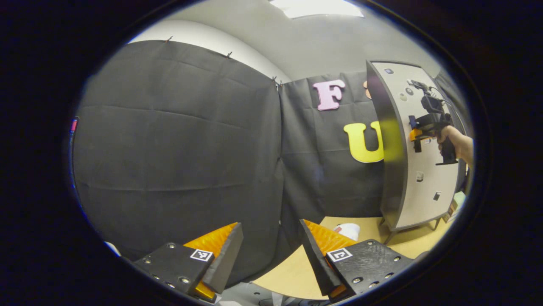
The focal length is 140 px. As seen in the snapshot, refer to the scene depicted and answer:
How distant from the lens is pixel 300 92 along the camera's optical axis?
4.017 feet

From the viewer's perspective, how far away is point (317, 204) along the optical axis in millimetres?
1006

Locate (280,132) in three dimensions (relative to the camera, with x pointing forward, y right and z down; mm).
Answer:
(1254, 96, -239)

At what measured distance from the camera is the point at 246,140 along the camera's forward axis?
3.144ft

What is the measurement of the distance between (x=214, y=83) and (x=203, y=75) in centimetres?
10.6

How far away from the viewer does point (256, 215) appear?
0.931 metres

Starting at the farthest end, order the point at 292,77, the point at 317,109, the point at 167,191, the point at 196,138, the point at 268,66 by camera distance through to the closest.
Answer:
the point at 292,77 → the point at 268,66 → the point at 317,109 → the point at 196,138 → the point at 167,191

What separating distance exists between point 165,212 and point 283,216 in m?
0.985

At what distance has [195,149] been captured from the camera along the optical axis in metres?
0.644

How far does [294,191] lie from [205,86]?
1.119 metres

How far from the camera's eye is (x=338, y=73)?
104.1 cm

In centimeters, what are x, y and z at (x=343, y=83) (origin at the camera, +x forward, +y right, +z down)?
(98.2, 69.6, -76.7)

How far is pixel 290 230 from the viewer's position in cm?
110.0

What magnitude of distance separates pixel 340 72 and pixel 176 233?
1.944 meters

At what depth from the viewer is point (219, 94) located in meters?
0.779

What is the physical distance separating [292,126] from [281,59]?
2.248 meters

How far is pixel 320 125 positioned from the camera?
41.74 inches

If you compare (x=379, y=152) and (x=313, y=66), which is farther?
(x=313, y=66)

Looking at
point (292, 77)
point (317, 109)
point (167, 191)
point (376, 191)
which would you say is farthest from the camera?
point (292, 77)

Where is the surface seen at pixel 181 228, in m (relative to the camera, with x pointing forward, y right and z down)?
(0.492, -0.460, 0.433)

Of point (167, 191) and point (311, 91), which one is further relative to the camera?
point (311, 91)

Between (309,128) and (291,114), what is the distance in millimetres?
250

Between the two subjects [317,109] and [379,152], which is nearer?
[379,152]
